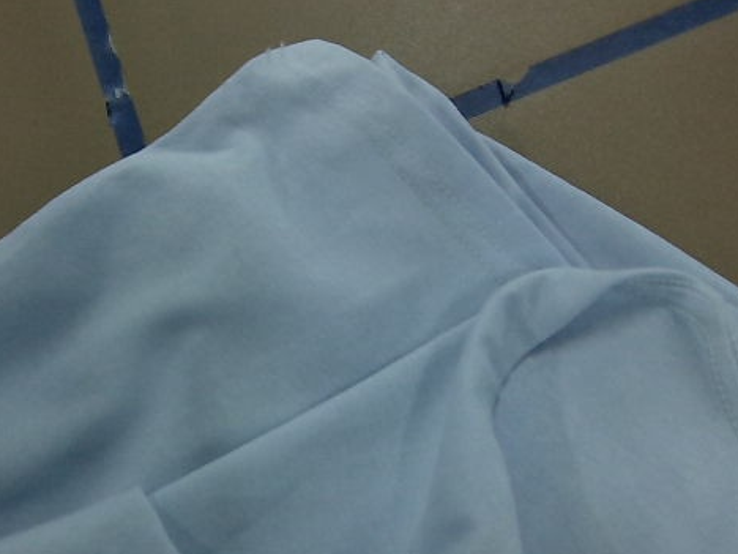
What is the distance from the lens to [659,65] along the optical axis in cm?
24.4

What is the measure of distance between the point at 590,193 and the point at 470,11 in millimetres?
81

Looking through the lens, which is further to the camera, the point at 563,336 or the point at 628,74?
the point at 628,74

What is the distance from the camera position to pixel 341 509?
7.96 inches

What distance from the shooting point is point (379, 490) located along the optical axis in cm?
20.4

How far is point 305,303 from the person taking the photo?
224 millimetres

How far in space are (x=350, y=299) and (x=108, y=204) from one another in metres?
0.079

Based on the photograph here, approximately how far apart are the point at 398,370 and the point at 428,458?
0.027m

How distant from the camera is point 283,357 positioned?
0.219 meters

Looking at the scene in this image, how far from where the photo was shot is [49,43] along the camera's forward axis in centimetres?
27.8

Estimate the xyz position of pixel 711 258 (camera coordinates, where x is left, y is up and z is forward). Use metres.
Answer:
(-0.100, 0.006, 0.221)

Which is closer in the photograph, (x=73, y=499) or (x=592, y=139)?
(x=73, y=499)

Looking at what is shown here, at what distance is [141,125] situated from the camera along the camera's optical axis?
0.853ft

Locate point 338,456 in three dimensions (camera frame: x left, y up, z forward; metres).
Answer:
(0.009, -0.051, 0.208)

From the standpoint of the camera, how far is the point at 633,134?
0.237 m

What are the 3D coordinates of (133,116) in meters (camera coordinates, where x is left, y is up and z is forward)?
(0.087, 0.059, 0.262)

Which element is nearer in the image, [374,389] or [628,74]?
[374,389]

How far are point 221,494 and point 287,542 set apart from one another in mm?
23

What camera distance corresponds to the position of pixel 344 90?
0.781 feet

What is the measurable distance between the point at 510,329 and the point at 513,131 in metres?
0.071

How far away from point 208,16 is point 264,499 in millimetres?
179
